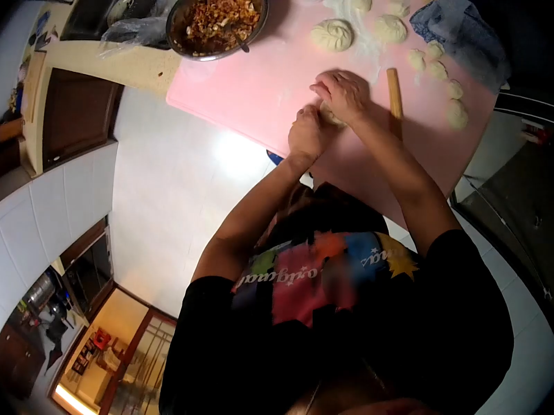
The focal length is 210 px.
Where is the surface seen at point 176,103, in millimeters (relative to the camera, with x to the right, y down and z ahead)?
(-247, -255, 439)

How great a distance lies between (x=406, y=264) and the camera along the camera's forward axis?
195 millimetres

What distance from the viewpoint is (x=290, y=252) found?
0.260 meters

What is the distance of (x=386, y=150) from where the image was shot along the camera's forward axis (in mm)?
335

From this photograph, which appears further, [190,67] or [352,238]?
[190,67]

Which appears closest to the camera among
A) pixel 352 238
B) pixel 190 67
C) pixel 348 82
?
pixel 352 238

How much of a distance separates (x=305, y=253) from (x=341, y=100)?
11.80 inches

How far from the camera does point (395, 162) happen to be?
0.320 m

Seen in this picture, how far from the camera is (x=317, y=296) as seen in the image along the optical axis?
19.9 centimetres

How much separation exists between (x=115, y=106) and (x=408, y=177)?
178.2 centimetres

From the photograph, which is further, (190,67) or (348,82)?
(190,67)

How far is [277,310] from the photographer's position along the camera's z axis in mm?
195

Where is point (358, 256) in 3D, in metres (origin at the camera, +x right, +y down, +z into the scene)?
(0.093, 0.056, 0.225)

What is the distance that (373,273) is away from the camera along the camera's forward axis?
0.199m

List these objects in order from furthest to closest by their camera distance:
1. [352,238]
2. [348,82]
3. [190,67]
1. [190,67]
2. [348,82]
3. [352,238]

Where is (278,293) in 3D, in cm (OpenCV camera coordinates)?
(0.1, 9.0, 21.2)

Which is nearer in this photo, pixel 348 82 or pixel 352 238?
pixel 352 238

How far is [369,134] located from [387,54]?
233 mm

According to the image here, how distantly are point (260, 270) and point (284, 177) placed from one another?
0.546 ft

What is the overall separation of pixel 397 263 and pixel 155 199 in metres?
1.691

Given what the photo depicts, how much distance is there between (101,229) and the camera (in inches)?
67.30

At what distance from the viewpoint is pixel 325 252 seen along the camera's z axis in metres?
0.248

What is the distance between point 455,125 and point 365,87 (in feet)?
1.052
